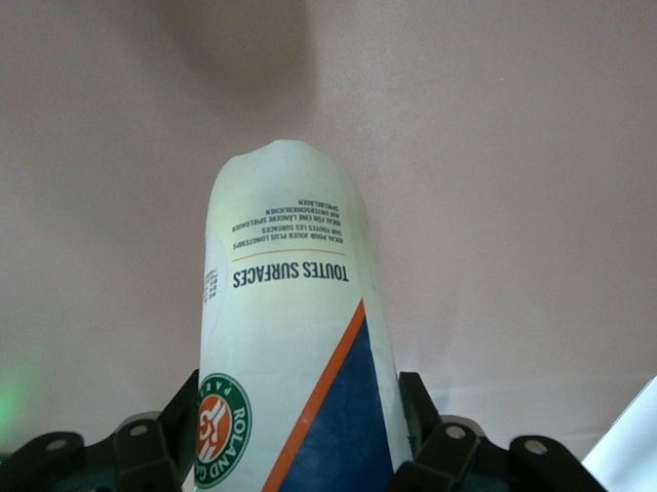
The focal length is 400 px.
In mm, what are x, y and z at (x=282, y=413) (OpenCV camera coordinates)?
(-13, 45, 109)

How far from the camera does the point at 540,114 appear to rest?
0.268 meters

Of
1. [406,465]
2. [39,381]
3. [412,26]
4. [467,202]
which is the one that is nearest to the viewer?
[406,465]

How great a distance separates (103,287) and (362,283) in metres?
0.311

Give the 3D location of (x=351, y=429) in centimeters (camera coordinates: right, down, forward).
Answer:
(0.5, 5.0, 11.0)

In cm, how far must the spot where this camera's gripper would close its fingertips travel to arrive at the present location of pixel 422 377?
38.4

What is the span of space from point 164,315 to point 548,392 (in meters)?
0.525

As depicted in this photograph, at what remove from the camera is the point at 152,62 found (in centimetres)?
23.0

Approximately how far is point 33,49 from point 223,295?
0.205 meters

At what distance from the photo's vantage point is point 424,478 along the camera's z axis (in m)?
0.085

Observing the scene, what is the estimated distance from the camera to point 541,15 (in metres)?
0.226

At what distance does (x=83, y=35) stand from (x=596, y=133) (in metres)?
0.334

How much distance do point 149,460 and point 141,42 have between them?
0.220 meters

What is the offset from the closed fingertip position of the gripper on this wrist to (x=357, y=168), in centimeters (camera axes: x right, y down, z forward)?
(2.9, -12.2, 12.5)

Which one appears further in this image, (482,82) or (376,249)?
(376,249)

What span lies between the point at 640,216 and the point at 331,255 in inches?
13.31

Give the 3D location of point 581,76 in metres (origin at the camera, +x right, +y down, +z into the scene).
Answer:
(0.159, -0.111, 0.251)

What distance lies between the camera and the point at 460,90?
0.831 feet

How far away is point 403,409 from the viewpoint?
5.44 inches

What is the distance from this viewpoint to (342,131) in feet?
0.880

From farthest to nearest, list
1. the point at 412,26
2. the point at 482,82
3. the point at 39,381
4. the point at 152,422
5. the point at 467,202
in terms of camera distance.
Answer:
the point at 39,381, the point at 467,202, the point at 482,82, the point at 412,26, the point at 152,422

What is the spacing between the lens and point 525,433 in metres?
0.668

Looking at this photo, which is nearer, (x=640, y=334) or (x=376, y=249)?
(x=376, y=249)

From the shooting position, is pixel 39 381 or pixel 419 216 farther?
pixel 39 381

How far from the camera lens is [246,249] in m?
0.132

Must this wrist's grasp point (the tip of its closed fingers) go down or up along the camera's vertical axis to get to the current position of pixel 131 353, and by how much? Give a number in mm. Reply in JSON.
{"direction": "down", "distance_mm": 50}

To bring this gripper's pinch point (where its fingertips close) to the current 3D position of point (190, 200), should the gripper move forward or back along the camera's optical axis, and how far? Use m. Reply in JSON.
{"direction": "forward", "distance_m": 0.134}
